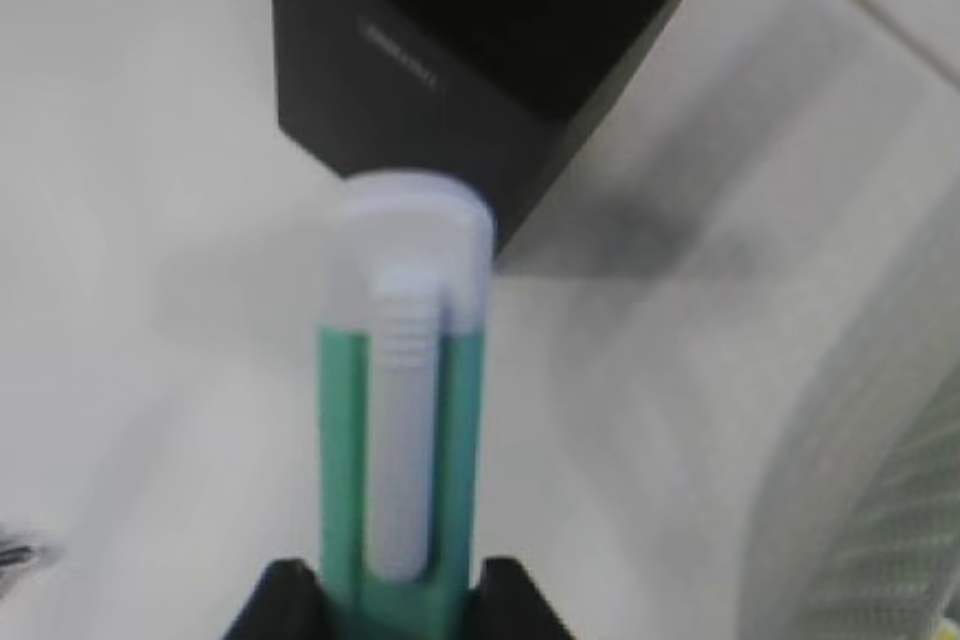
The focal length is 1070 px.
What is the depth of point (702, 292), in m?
0.305
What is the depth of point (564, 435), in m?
0.294
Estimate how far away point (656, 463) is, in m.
0.294
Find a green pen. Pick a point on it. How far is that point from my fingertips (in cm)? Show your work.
Where the fingertips would meet: at (386, 591), depth ≈ 12.1 cm
Green pen: at (415, 233), depth ≈ 9.4 cm
Ahead = object depth - fingertip depth = 9.4 - 12.1 = -2.7 cm
Right of the fingertips ≈ 0.3 cm
Down from the fingertips ≈ -3.7 cm
Total distance = √(ahead² + right² + down²) = √((-2.7)² + 0.3² + (-3.7)²) = 4.6 cm
